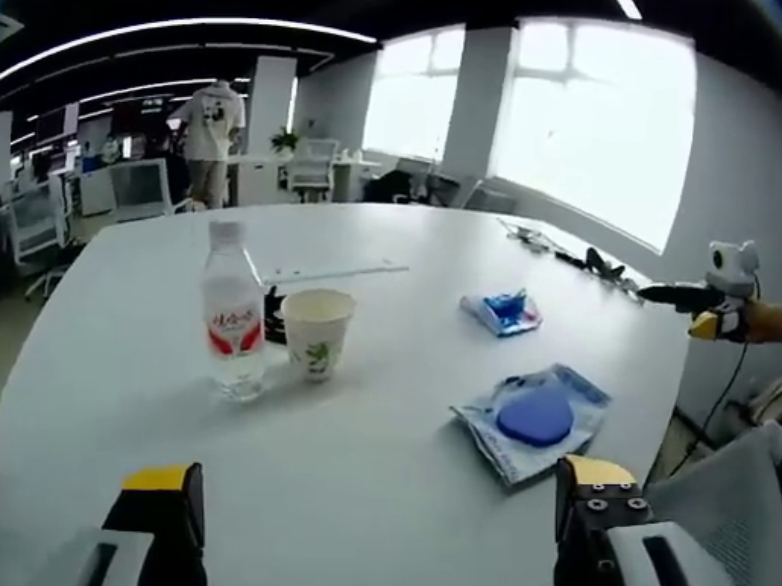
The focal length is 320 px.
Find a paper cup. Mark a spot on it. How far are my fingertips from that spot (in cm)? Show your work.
Where the fingertips would meet: pixel (363, 452), depth ≈ 12.4 cm
Paper cup: pixel (316, 334), depth ≈ 29.8 cm
Forward = object depth − fingertip depth = 29.8 − 12.4 = 17.4 cm
Right of the fingertips ≈ -4.8 cm
Down from the fingertips ≈ -4.5 cm
Total distance = √(forward² + right² + down²) = √(17.4² + (-4.8)² + (-4.5)²) = 18.6 cm
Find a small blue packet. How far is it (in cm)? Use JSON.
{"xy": [503, 311], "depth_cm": 51.1}
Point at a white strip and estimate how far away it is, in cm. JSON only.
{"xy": [330, 274], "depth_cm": 57.3}
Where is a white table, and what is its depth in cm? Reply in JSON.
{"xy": [356, 560], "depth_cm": 18.4}
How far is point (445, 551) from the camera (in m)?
0.20
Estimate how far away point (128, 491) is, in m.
0.07
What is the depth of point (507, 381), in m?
0.37
